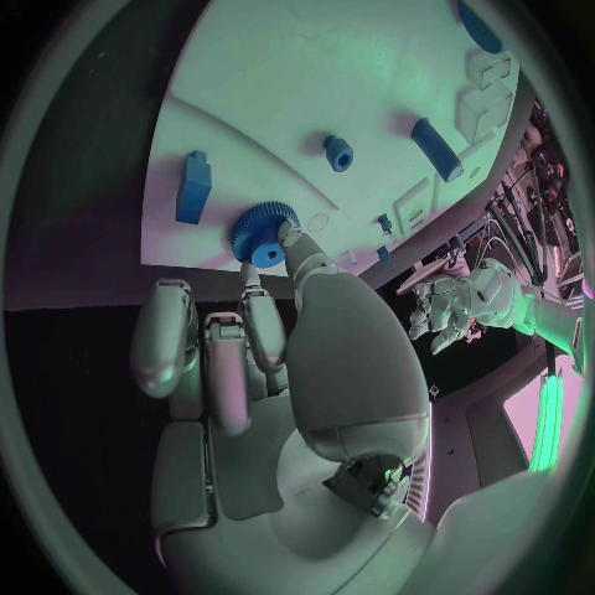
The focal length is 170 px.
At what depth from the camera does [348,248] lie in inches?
9.29

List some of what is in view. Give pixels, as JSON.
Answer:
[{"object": "gear", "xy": [259, 233]}]

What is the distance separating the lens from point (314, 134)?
71 millimetres

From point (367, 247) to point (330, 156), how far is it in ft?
0.696

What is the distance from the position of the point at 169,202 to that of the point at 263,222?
2.62 inches

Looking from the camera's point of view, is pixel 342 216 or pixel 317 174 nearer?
pixel 317 174

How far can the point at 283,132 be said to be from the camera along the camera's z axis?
6.6 cm

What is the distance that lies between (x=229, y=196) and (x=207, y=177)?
0.120 feet

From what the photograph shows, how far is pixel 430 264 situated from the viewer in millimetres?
1202

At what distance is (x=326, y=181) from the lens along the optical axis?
0.104 metres

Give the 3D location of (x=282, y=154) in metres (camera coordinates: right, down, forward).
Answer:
(-0.006, -0.061, 0.076)

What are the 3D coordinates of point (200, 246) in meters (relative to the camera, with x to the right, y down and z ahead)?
(-0.078, -0.035, 0.125)

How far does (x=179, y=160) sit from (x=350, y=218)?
16.4cm

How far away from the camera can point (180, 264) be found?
13.2cm

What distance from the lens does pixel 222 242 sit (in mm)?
133

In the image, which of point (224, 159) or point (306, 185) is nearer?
point (224, 159)

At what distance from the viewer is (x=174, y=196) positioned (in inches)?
3.13

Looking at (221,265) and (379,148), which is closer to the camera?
(379,148)
